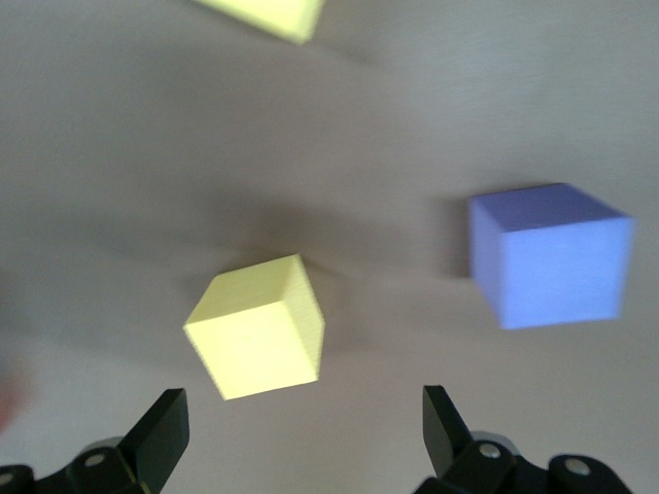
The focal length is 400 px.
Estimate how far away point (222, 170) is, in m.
0.25
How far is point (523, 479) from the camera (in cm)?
9.9
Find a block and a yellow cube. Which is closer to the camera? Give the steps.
Block: pixel (552, 247), depth: about 20.2 cm
Yellow cube: pixel (291, 20), depth: about 16.2 cm
Comparison: 16.2 < 20.2
Closer: yellow cube
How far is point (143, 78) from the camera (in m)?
0.23
